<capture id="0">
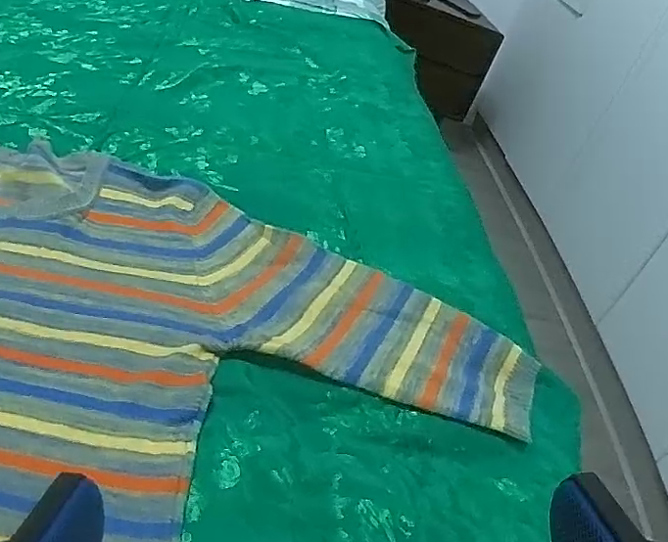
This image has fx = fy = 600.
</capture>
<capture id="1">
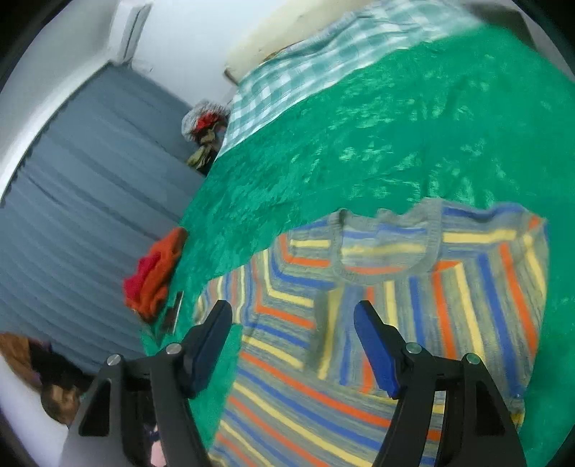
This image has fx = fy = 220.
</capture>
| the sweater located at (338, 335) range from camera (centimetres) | 23 |
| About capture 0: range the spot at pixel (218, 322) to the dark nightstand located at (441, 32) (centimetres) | 148 |
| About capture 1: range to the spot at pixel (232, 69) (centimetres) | 133 |
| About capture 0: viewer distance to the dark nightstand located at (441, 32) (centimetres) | 165 |
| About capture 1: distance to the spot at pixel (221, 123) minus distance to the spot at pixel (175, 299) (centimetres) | 125 |
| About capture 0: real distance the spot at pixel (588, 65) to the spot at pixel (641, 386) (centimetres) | 92 |
